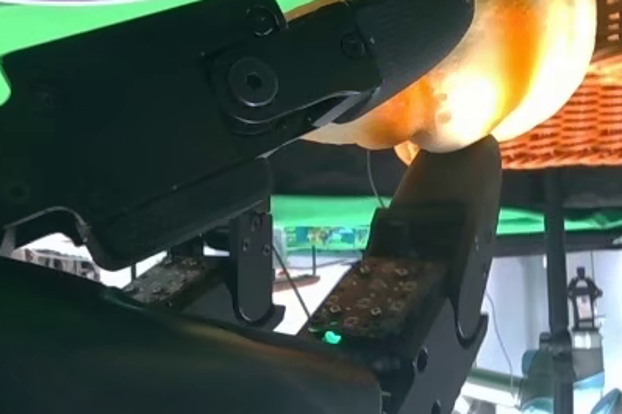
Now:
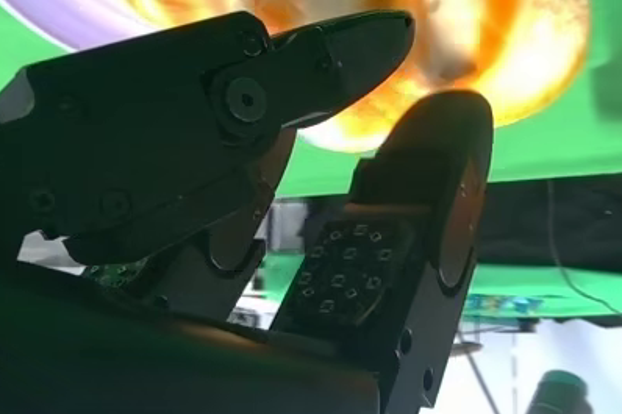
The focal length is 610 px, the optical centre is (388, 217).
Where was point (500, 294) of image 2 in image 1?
[326, 226]
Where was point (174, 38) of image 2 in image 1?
on the gripper
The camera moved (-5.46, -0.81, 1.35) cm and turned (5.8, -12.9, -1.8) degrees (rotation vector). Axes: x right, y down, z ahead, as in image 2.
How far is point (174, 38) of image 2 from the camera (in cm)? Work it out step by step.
In image 1: it moves with the camera, so can't triangulate
Estimated depth ≈ 10.3 cm
